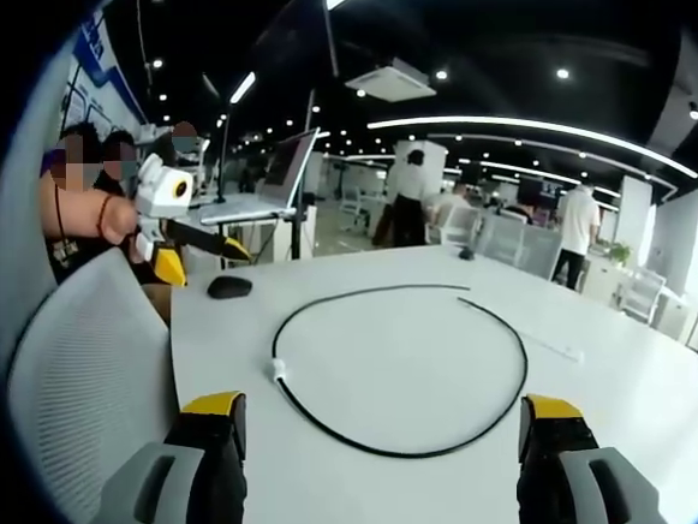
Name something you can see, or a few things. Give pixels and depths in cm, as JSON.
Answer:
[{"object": "gland", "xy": [278, 365], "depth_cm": 29.7}]

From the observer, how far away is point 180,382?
245 millimetres

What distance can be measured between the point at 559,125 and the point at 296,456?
468.7cm

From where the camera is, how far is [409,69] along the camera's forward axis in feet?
7.939

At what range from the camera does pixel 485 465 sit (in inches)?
6.64

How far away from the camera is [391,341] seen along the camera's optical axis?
394 millimetres

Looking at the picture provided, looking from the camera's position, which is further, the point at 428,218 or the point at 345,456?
the point at 428,218

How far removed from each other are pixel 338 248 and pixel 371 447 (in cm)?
365.9

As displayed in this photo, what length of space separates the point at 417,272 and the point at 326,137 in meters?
5.524

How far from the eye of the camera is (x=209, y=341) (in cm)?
33.7

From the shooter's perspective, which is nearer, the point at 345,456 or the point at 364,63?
the point at 345,456

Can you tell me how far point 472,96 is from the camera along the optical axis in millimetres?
2918

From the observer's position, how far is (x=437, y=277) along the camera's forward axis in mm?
724

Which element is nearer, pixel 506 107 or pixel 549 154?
pixel 506 107

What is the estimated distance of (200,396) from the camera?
23.6 centimetres

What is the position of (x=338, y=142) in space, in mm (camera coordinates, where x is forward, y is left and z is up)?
(5406, 293, 2738)

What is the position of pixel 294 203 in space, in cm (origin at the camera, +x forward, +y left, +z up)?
(81.2, 17.9, 19.1)

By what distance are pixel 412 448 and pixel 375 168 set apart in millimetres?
5398
